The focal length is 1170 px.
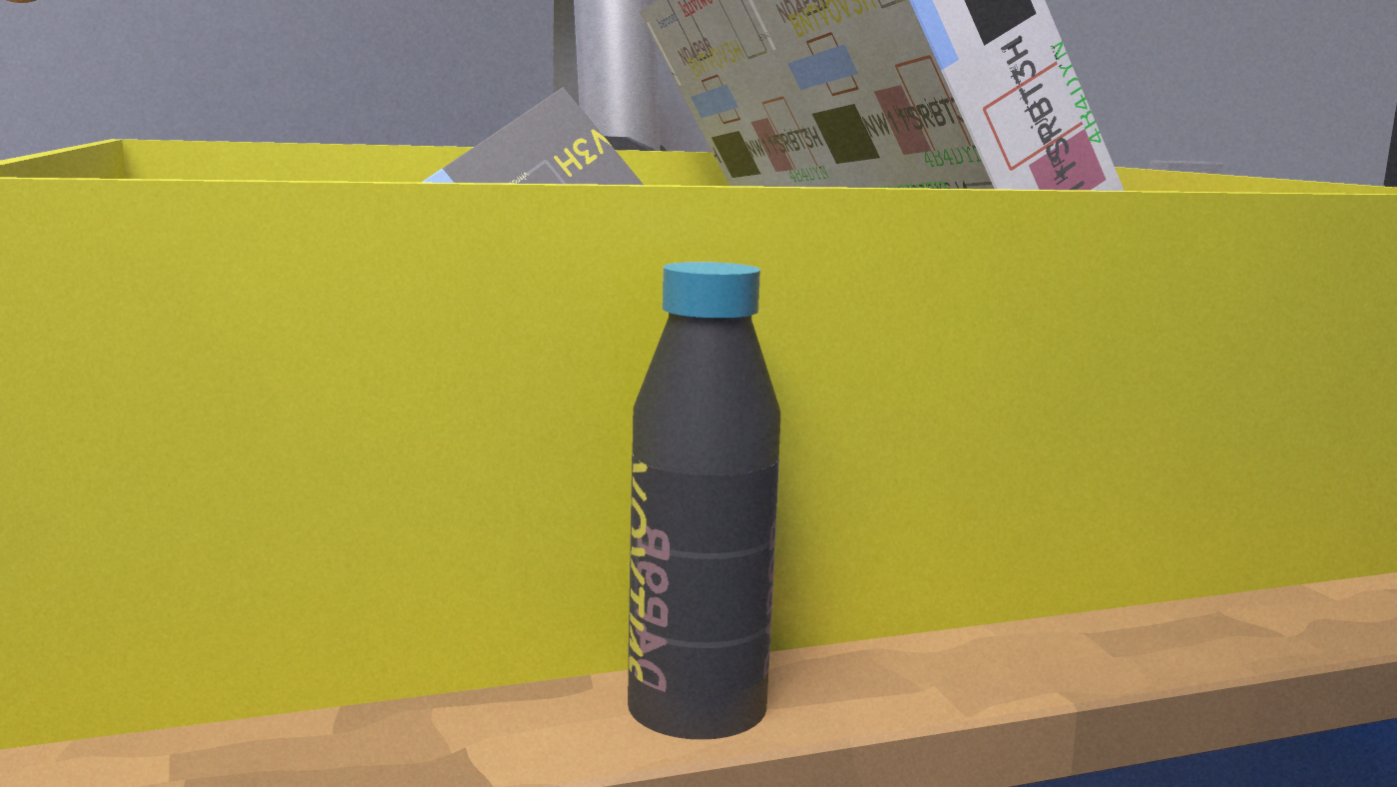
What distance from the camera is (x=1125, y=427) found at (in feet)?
1.530

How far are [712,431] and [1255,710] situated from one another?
0.240m

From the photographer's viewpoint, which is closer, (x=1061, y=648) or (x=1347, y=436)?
(x=1061, y=648)

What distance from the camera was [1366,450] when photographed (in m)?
0.512

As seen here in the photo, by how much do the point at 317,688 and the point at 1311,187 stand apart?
53.3 centimetres

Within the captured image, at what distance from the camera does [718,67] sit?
2.110ft

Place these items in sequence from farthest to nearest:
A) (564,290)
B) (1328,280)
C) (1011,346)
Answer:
(1328,280), (1011,346), (564,290)

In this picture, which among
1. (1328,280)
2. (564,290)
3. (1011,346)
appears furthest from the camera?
(1328,280)

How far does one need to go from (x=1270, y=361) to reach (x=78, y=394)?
44.0cm

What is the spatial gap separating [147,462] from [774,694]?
0.704 ft

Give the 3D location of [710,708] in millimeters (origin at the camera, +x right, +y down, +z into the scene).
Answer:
(4, 99, 370)

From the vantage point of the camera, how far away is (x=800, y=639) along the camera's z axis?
43.9cm

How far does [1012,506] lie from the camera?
0.457m

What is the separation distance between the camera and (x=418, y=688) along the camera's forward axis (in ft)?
1.292

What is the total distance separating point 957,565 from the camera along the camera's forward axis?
45.5 centimetres

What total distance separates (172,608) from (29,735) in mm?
56

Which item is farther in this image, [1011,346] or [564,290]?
[1011,346]

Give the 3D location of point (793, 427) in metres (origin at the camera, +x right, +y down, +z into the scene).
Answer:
(0.034, 0.012, 0.418)

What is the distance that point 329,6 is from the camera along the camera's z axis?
418.8 cm

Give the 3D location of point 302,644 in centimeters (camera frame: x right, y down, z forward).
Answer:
(-12.7, 8.1, 37.7)

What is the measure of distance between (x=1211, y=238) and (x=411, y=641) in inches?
13.24

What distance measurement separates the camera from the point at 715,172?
0.799 metres
